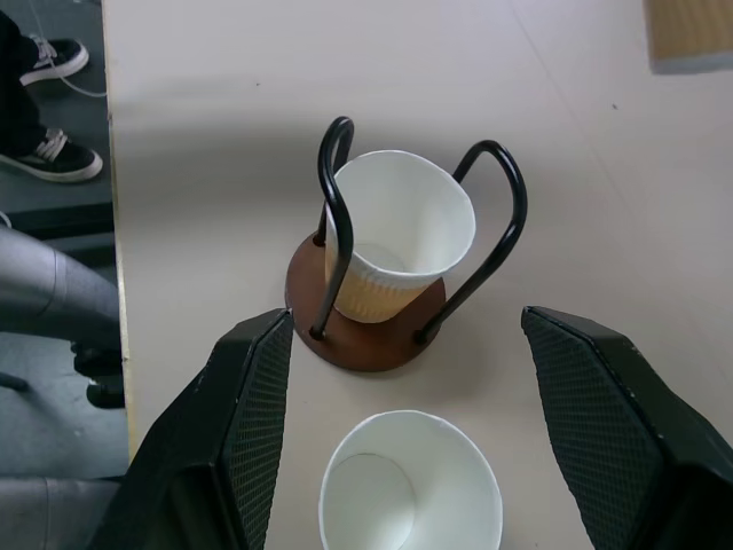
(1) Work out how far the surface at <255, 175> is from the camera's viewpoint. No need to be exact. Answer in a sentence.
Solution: It's 325mm away.
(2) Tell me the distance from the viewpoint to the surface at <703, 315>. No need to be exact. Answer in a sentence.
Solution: It's roughly 359mm from the lens.
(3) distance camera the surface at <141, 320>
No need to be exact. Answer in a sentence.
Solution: It's roughly 264mm from the lens.
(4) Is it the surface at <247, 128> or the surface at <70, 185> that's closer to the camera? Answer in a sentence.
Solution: The surface at <247, 128> is closer.
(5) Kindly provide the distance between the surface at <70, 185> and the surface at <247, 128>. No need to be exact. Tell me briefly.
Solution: Close to 993mm.
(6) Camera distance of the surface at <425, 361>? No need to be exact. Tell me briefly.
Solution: Maybe 291mm.
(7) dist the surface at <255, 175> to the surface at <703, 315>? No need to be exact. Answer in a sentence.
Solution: I'd say 368mm.
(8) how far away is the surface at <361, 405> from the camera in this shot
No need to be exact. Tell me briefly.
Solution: 271mm from the camera.
